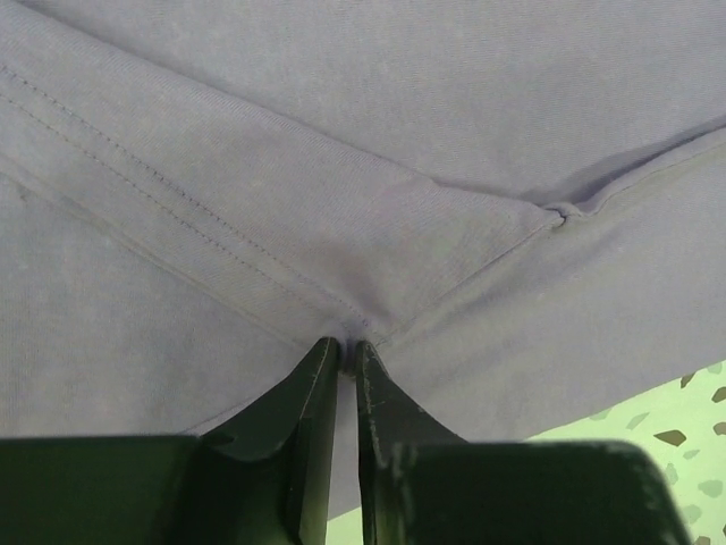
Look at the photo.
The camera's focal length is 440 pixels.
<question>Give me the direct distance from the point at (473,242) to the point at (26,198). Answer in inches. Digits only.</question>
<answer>5.2</answer>
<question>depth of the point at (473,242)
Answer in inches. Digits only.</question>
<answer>5.6</answer>
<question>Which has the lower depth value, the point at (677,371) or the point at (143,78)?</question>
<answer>point at (143,78)</answer>
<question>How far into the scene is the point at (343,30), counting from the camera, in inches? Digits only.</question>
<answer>5.0</answer>
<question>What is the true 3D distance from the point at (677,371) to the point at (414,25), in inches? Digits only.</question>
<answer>6.9</answer>
